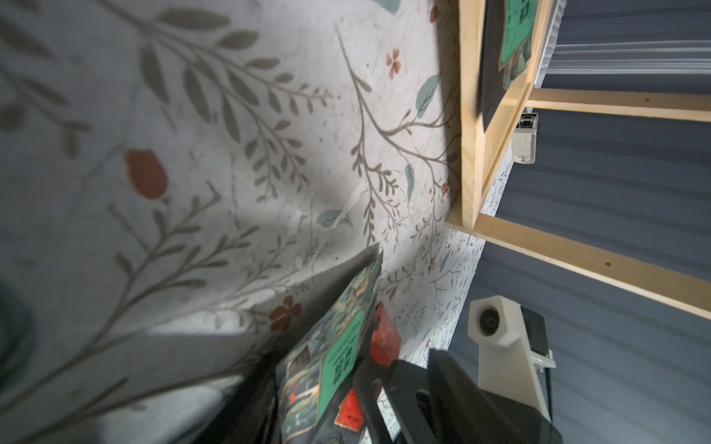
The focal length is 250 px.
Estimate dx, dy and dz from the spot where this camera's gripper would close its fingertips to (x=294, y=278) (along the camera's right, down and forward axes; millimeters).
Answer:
(-22, -31, -2)

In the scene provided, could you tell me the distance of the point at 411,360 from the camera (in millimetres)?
302

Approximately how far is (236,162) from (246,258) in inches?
1.04

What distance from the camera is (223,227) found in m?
0.065

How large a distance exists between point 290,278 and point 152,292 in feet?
0.136

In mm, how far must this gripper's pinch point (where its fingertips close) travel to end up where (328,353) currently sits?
27

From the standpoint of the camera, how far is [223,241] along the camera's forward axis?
0.066 metres

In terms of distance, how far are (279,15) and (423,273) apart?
0.694ft

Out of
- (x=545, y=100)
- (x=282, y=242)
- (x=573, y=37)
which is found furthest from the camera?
(x=573, y=37)

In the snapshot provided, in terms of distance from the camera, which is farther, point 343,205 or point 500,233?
point 500,233

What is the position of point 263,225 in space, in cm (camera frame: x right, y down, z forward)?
(-2.7, 0.1, 7.5)

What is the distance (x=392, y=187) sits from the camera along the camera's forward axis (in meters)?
0.133

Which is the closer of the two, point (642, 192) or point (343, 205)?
point (343, 205)

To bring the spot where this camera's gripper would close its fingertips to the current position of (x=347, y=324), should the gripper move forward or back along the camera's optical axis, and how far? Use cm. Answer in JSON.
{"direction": "forward", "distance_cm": 3.2}

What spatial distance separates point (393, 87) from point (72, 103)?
0.322 feet

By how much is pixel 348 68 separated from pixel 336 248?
64 millimetres

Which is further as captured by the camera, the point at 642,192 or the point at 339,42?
the point at 642,192

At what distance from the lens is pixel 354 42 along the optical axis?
0.082m

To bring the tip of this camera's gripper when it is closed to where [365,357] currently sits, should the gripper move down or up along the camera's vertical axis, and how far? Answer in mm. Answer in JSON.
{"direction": "down", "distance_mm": 33}

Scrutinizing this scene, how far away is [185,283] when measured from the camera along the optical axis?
0.062 m

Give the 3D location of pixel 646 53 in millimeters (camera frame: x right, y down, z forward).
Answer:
(565, -304, 482)

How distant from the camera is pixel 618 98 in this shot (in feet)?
0.763

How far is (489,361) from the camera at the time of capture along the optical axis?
0.622 ft

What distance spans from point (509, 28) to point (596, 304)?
23.92 inches

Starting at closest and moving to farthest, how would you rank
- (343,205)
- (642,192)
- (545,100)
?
(343,205) < (545,100) < (642,192)

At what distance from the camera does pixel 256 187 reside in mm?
69

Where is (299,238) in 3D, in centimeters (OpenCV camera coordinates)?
(-2.0, 0.6, 8.8)
